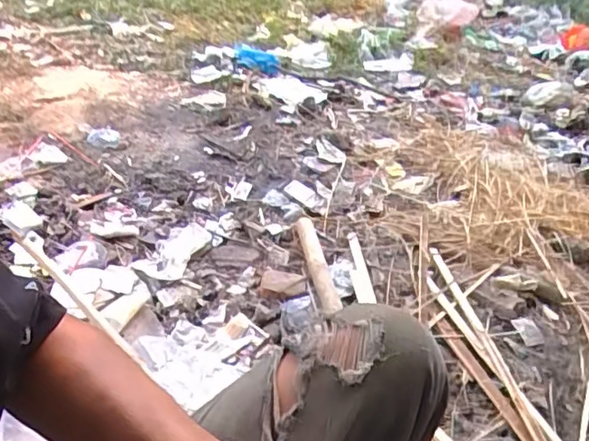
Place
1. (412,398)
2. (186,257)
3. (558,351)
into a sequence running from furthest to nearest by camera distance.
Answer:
1. (186,257)
2. (558,351)
3. (412,398)

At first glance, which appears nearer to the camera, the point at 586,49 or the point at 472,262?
the point at 472,262

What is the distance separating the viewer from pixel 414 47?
2.325m

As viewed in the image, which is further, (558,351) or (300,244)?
(300,244)

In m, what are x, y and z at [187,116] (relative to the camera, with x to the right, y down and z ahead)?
(-0.328, -0.318, 1.758)

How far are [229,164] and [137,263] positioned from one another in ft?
1.429

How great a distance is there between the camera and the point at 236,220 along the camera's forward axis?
4.630 ft

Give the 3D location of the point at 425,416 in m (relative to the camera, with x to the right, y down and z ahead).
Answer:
(0.104, 0.156, 0.456)

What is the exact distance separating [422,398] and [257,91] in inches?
62.55

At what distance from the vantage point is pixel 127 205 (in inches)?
55.80

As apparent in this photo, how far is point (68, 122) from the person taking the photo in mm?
1644

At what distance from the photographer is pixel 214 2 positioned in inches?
96.41

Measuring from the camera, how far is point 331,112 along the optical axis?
1.848 meters

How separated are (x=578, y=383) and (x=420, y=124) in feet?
3.292

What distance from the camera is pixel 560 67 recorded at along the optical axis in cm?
238.4

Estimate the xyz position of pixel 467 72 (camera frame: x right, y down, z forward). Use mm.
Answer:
(669, -572, 2212)

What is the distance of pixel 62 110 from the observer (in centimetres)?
166.8

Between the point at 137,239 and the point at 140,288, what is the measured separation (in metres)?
0.161

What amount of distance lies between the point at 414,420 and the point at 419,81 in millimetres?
1810

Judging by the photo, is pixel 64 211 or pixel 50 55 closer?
pixel 64 211

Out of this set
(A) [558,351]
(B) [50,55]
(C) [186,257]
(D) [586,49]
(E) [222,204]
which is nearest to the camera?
(A) [558,351]

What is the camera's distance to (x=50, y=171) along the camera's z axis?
1.498 metres

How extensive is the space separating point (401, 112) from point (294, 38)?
1.866 ft
